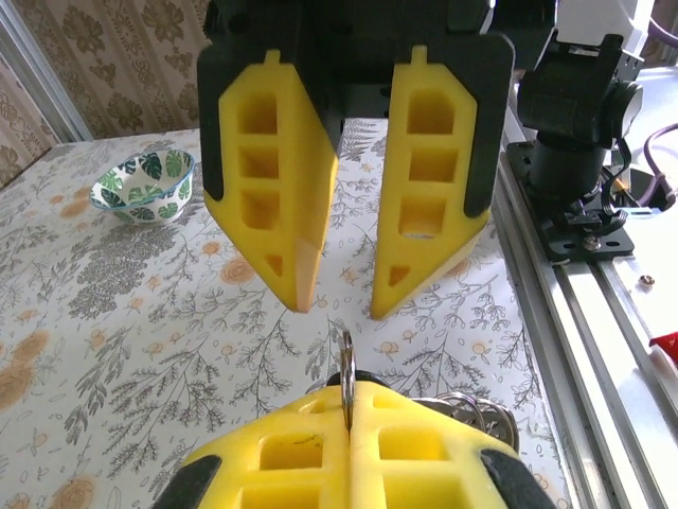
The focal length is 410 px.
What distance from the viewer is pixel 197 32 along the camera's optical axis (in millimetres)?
637

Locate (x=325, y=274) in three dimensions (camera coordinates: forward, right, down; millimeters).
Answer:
(393, -16, 18)

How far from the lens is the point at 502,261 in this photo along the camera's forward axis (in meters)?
0.371

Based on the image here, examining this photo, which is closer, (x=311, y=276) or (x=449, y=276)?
(x=311, y=276)

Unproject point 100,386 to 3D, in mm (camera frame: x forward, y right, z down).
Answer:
(335, -199, 107)

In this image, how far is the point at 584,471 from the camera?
24.1 cm

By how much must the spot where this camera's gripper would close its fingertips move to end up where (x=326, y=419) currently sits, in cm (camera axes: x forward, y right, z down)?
(-1.9, -0.5, -0.4)

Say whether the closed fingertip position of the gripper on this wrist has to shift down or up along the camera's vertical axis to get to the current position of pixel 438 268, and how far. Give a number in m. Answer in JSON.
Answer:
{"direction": "up", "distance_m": 0.031}

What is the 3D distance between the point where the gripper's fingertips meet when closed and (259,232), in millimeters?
48

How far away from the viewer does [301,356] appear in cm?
32.8

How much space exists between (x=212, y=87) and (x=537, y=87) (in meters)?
0.318

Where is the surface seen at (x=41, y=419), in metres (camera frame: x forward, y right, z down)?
(0.320, -0.236, 0.129)

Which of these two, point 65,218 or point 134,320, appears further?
point 65,218

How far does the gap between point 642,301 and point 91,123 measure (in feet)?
2.905

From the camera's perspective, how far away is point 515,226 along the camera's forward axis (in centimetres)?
40.4

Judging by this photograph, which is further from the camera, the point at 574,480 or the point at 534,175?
the point at 534,175

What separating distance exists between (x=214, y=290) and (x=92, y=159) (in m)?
0.431

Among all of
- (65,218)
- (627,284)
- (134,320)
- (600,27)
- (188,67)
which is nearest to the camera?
(600,27)

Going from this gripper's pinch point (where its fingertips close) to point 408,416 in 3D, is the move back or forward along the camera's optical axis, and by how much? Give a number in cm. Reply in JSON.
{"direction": "back", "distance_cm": 1.8}

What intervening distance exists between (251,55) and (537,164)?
0.363 metres

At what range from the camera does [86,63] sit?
69.0 centimetres

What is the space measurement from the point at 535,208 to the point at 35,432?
46.9 cm

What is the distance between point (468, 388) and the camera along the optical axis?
287 millimetres

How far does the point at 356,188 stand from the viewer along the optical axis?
0.491 metres

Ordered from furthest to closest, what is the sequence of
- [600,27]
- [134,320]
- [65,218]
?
[65,218], [134,320], [600,27]

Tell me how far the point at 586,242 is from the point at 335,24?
0.329 meters

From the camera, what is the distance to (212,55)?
101 mm
